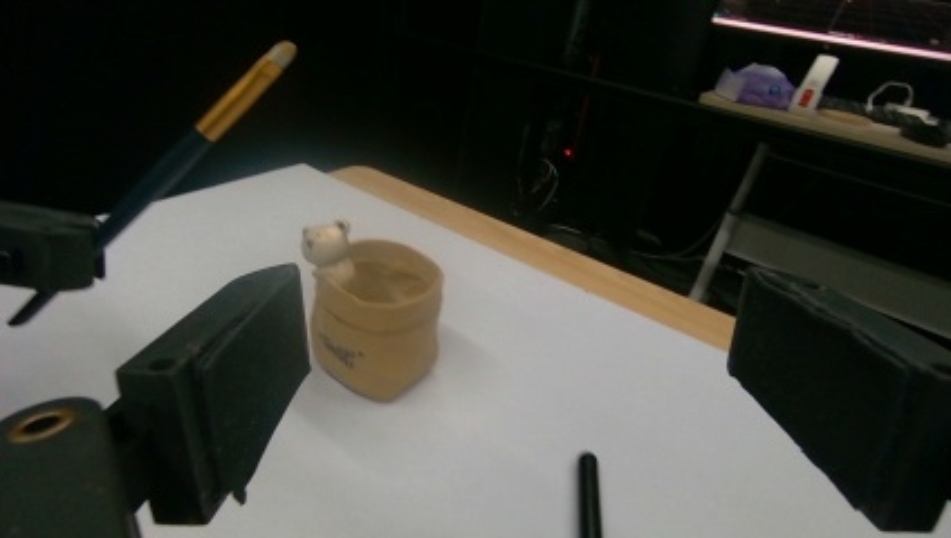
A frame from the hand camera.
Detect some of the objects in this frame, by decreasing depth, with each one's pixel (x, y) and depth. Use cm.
1. purple tissue pack: [763, 86], 105.0 cm
2. white bottle: [806, 97], 102.6 cm
3. beige bear pen holder: [373, 321], 27.0 cm
4. black pen: [588, 469], 26.7 cm
5. black pen: [173, 167], 17.0 cm

